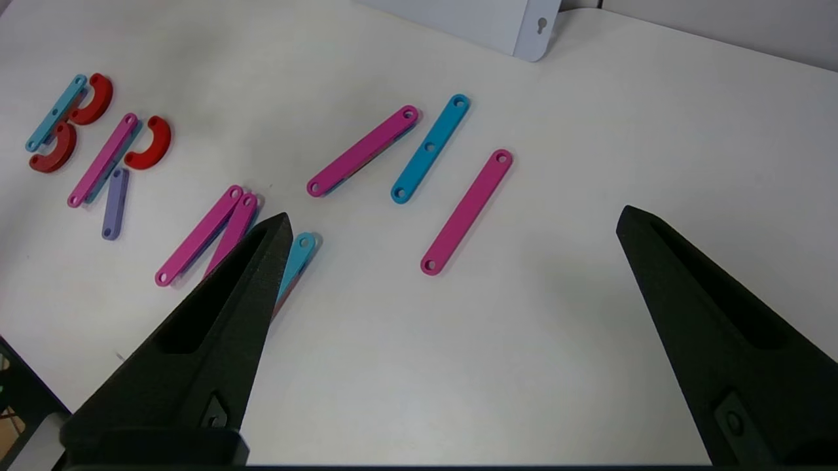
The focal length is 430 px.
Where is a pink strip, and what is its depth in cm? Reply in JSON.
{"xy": [499, 164], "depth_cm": 37.4}
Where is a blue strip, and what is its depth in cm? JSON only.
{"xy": [455, 110], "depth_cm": 39.8}
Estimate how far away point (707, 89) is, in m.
0.351
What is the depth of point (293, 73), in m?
0.470
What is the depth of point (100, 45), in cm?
57.1
